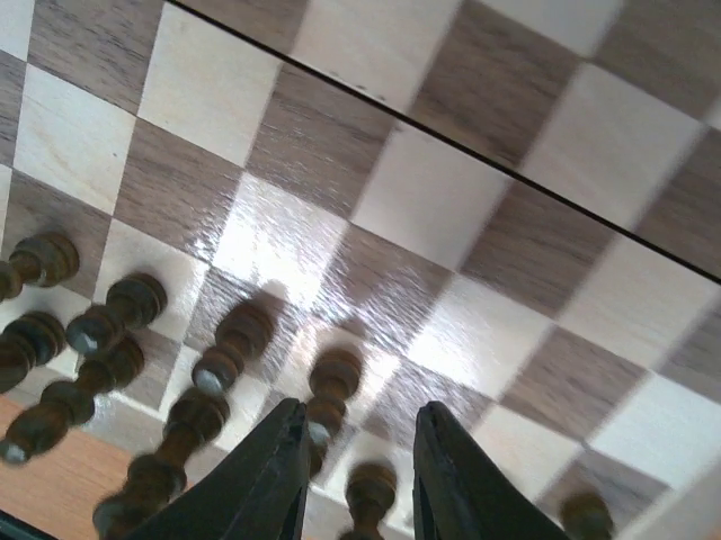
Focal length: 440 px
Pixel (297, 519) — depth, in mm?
82 millimeters

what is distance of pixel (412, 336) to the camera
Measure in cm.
12 centimeters

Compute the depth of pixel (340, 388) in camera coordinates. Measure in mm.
120 millimeters

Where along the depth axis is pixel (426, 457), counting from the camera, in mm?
81 millimeters

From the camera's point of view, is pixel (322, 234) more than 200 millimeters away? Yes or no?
no

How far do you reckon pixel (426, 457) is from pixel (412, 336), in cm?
5 centimeters

